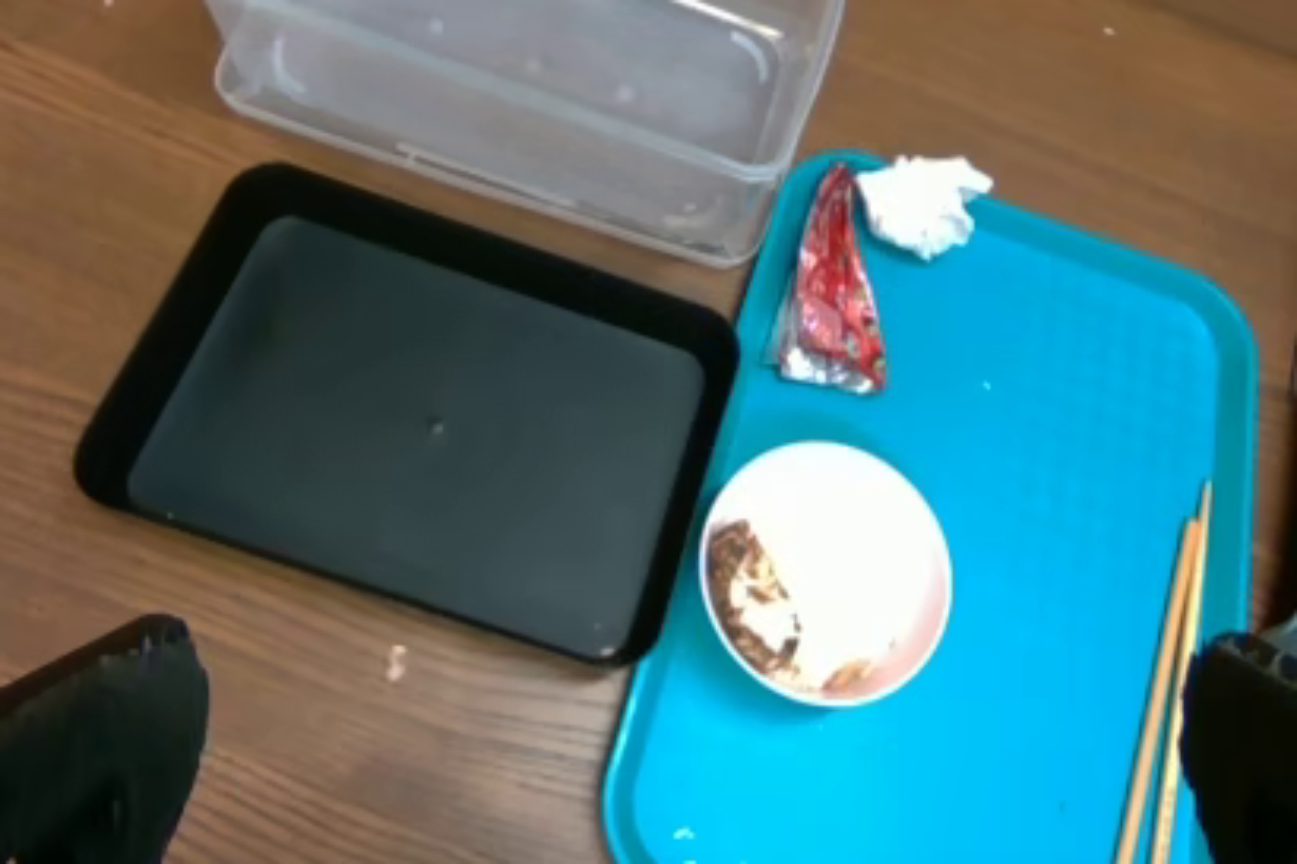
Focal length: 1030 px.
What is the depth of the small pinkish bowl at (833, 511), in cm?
47.5
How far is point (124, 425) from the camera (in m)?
0.474
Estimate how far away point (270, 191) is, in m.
0.535
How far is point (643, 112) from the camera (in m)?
0.615
